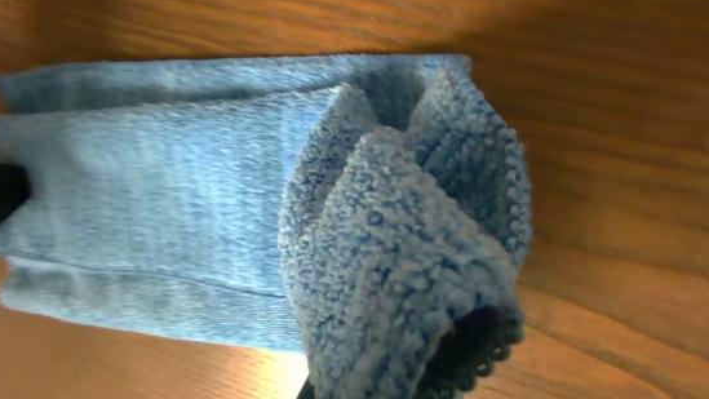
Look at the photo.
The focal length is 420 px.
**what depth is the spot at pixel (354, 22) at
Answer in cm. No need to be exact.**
Relative to the camera, the spot at pixel (354, 22) sits at a depth of 15 cm.

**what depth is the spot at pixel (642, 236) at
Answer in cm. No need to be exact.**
Relative to the camera, the spot at pixel (642, 236) sits at a depth of 13 cm.

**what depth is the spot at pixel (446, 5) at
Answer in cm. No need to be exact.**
Relative to the camera, the spot at pixel (446, 5) sits at a depth of 14 cm.

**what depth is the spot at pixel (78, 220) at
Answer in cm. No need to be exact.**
Relative to the camera, the spot at pixel (78, 220) sits at a depth of 19 cm.

